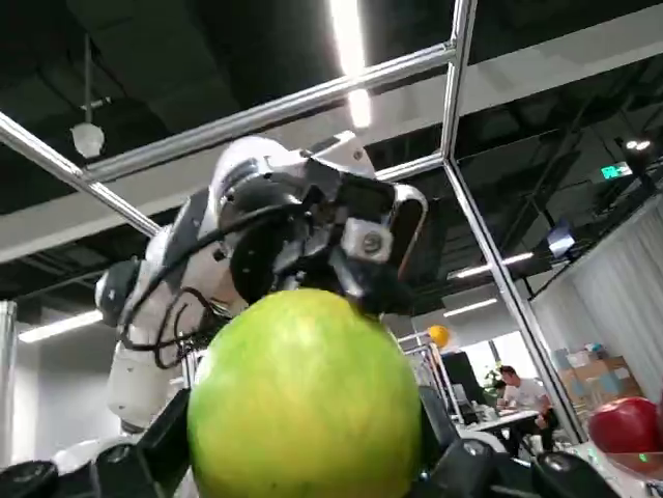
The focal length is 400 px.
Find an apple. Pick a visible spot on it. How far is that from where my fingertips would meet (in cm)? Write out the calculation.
Where the fingertips would meet: at (310, 391), depth ≈ 15.6 cm
Apple: at (625, 424), depth ≈ 43.4 cm
Ahead = object depth - fingertip depth = 43.4 - 15.6 = 27.8 cm
Right of the fingertips ≈ 32.7 cm
Down from the fingertips ≈ 13.5 cm
Total distance = sqrt(ahead^2 + right^2 + down^2) = sqrt(27.8^2 + 32.7^2 + 13.5^2) = 45.0 cm
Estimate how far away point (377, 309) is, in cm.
13.7
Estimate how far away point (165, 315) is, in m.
0.455
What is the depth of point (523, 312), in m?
1.284
